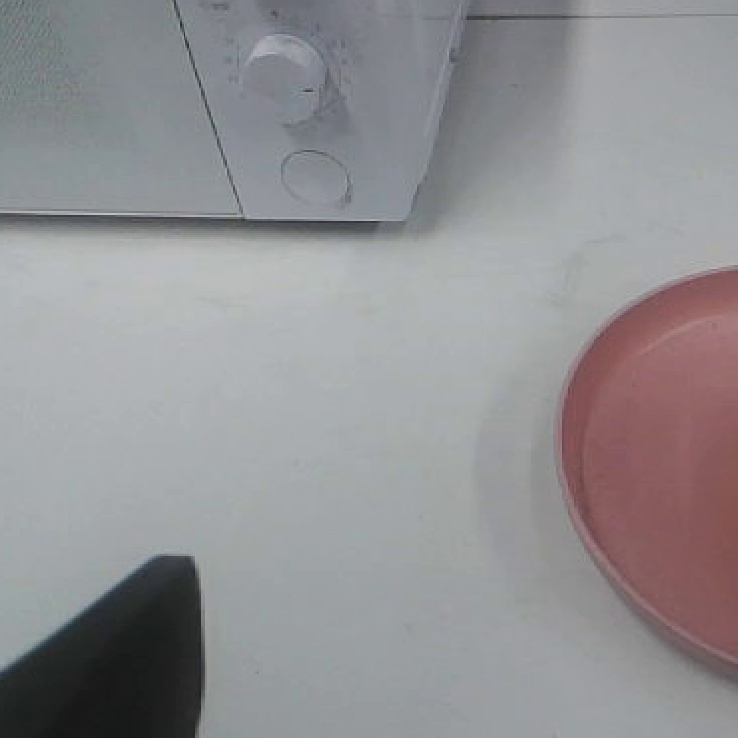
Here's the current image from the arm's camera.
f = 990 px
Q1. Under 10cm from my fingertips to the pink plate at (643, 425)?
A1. No

